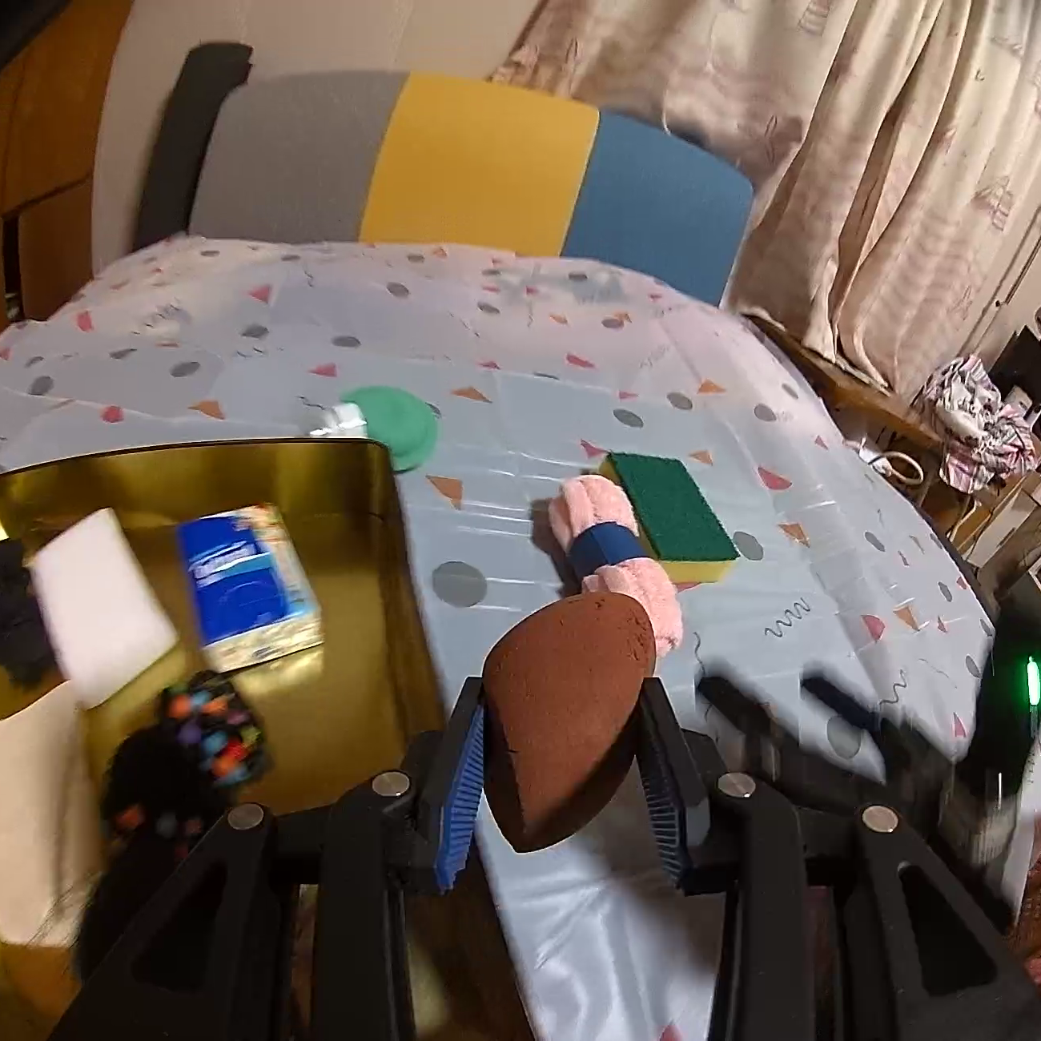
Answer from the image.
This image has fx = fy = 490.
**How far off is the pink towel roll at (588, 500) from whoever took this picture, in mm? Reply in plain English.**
The camera sees the pink towel roll at (588, 500) at a depth of 288mm.

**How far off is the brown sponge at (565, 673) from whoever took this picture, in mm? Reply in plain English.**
The camera sees the brown sponge at (565, 673) at a depth of 111mm.

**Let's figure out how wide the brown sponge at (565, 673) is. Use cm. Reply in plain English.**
The real-world width of the brown sponge at (565, 673) is close to 3cm.

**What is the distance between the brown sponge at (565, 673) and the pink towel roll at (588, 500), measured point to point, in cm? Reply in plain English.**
A straight line from the brown sponge at (565, 673) to the pink towel roll at (588, 500) would be 19cm long.

